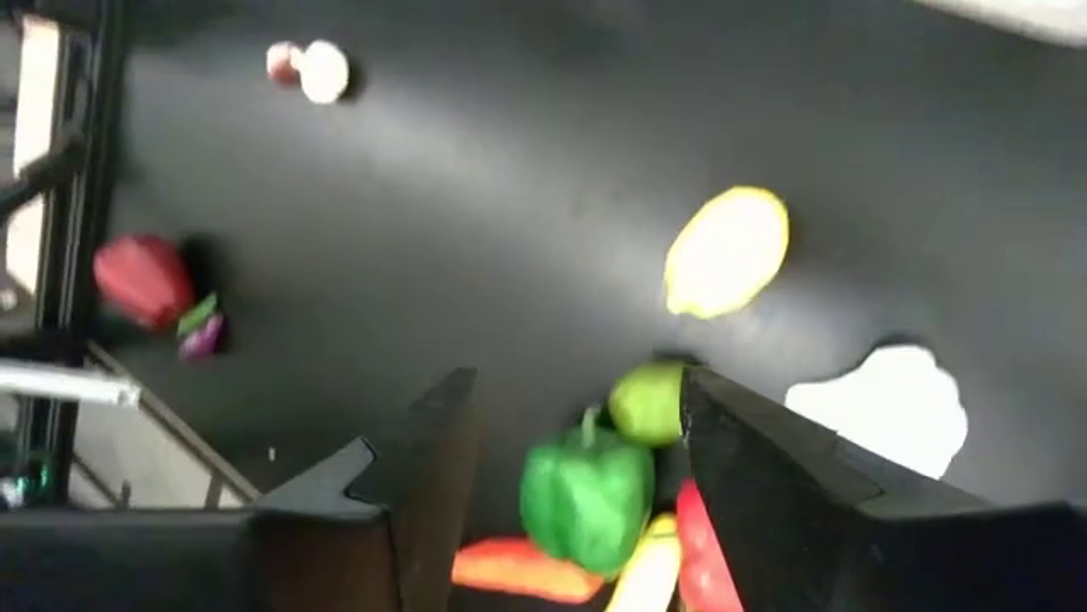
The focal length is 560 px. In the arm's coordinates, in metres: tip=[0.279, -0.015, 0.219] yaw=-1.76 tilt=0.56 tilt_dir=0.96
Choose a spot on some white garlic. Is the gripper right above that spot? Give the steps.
White garlic: at (884, 408)
Spot straight below the gripper: (752, 296)
Offset right in the image ~ 0.058 m
Offset up in the image ~ -0.045 m
Image right, in the arm's axes = (cos(yaw), sin(yaw)) = (cos(-1.76), sin(-1.76)) = (-0.188, -0.982)
Image up, in the arm's axes = (-sin(yaw), cos(yaw)) = (0.982, -0.188)
Move = offset right * image right + offset up * image up = 0.058 * (-0.188, -0.982) + (-0.045) * (0.982, -0.188) = (-0.055, -0.048) m
New position = tip + move = (0.279, -0.015) + (-0.055, -0.048) = (0.224, -0.063) m
Length of the move = sqrt((-0.055)**2 + (-0.048)**2) = 0.073 m
Lined up (within 0.02 m)? 0.073 >= 0.02, so no
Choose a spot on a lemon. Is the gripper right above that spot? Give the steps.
Lemon: at (727, 252)
Spot straight below the gripper: (752, 296)
Offset right in the image ~ -0.012 m
Offset up in the image ~ 0.022 m
Image right, in the arm's axes = (cos(yaw), sin(yaw)) = (cos(-1.76), sin(-1.76)) = (-0.188, -0.982)
Image up, in the arm's axes = (-sin(yaw), cos(yaw)) = (0.982, -0.188)
Move = offset right * image right + offset up * image up = -0.012 * (-0.188, -0.982) + 0.022 * (0.982, -0.188) = (0.024, 0.008) m
New position = tip + move = (0.279, -0.015) + (0.024, 0.008) = (0.303, -0.007) m
Length of the move = sqrt(0.024**2 + 0.008**2) = 0.025 m
Lined up (within 0.02 m)? 0.025 >= 0.02, so no
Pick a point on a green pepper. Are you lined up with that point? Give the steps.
Green pepper: at (586, 493)
Spot straight below the gripper: (752, 296)
Offset right in the image ~ -0.073 m
Offset up in the image ~ -0.107 m
Image right, in the arm's axes = (cos(yaw), sin(yaw)) = (cos(-1.76), sin(-1.76)) = (-0.188, -0.982)
Image up, in the arm's axes = (-sin(yaw), cos(yaw)) = (0.982, -0.188)
Move = offset right * image right + offset up * image up = -0.073 * (-0.188, -0.982) + (-0.107) * (0.982, -0.188) = (-0.091, 0.092) m
New position = tip + move = (0.279, -0.015) + (-0.091, 0.092) = (0.188, 0.077) m
Length of the move = sqrt((-0.091)**2 + 0.092**2) = 0.129 m
Lined up (within 0.02 m)? 0.129 >= 0.02, so no
